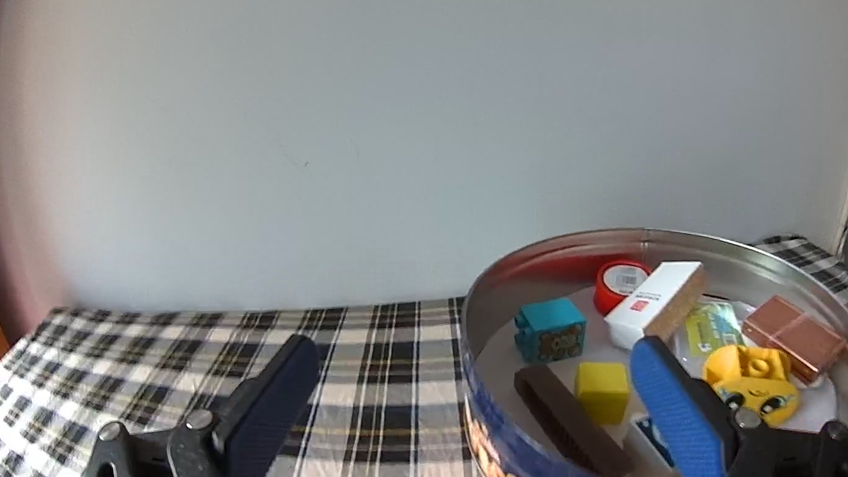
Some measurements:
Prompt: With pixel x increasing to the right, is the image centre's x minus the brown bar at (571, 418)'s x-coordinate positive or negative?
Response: negative

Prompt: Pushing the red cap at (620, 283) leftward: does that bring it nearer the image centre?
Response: yes

